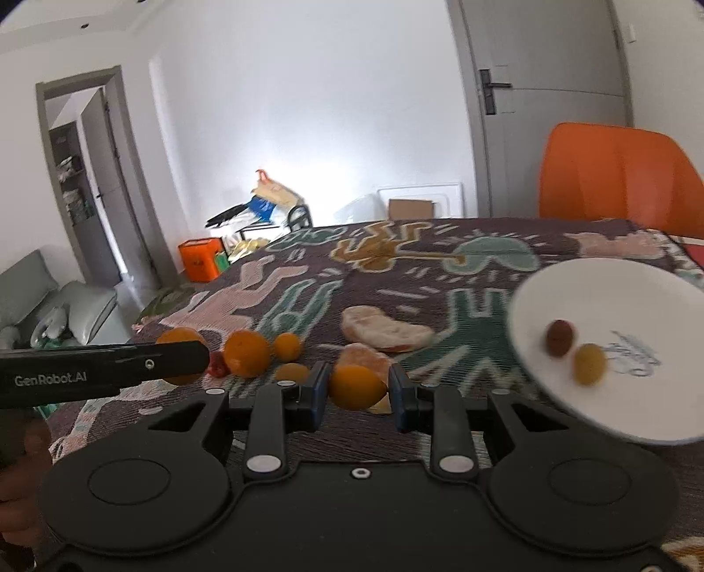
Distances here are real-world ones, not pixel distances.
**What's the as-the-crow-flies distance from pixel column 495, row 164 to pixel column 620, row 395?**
about 1.548 m

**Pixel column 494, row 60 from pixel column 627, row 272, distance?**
about 1.488 m

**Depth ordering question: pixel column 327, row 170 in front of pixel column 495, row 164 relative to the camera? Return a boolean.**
false

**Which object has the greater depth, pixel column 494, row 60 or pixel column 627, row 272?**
pixel column 494, row 60

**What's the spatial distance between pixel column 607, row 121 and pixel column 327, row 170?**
about 1.575 m

